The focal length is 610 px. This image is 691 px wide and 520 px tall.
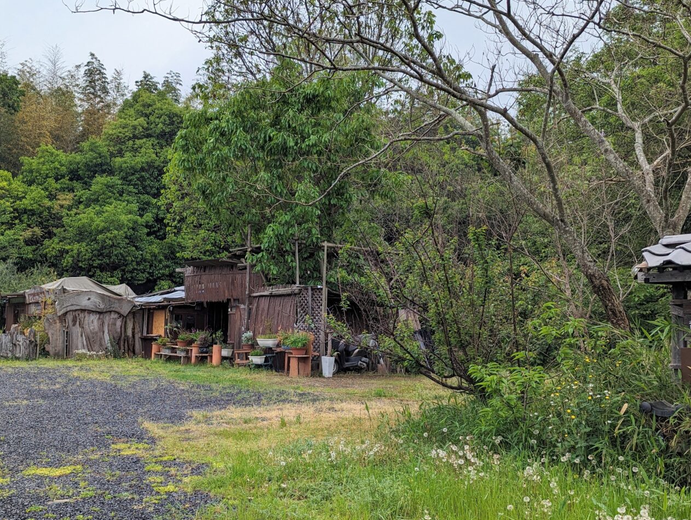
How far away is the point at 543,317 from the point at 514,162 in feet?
22.7

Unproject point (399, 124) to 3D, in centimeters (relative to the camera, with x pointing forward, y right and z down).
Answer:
(924, 76, -196)

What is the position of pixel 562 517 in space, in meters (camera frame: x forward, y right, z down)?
(2.91, 1.00, 1.21)

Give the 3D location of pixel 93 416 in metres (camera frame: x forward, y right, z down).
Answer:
(6.57, -2.86, 1.78)

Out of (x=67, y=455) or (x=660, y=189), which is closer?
(x=67, y=455)

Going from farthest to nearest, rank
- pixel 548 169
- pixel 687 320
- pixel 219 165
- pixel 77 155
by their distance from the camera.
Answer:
pixel 77 155, pixel 219 165, pixel 548 169, pixel 687 320

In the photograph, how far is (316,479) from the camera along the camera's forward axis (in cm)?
400

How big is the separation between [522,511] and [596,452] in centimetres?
124

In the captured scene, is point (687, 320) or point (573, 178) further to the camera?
point (573, 178)

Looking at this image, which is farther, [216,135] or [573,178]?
[216,135]

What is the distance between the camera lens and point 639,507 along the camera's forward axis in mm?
3084

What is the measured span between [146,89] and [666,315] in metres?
25.9

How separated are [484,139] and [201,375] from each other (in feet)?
26.5

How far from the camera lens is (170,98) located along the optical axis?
2918 cm

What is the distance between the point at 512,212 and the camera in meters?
5.69

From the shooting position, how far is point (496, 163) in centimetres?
526

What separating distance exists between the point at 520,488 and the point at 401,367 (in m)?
2.70

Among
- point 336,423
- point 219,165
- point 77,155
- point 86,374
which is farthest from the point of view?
point 77,155

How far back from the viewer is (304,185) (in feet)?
40.7

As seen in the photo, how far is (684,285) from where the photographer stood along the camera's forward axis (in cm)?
419

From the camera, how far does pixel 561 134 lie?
975 cm

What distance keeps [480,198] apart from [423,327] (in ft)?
6.63

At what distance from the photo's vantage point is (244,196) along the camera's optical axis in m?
13.7
